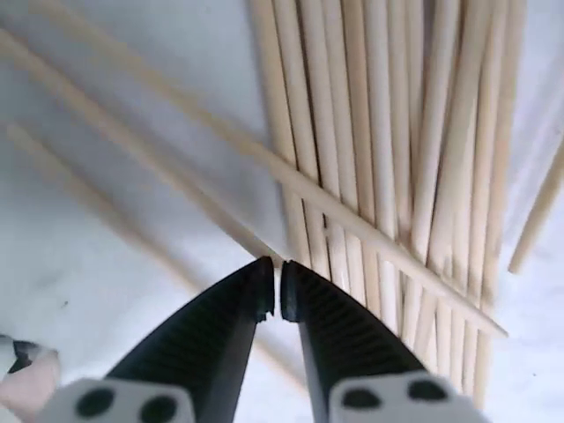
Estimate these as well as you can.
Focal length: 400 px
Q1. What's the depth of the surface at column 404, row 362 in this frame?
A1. 8.4 cm

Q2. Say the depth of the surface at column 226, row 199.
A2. 13.5 cm

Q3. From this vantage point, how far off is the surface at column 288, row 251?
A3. 14.8 cm

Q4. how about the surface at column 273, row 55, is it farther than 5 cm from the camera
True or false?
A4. true

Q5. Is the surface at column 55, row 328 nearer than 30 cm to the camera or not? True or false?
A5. true

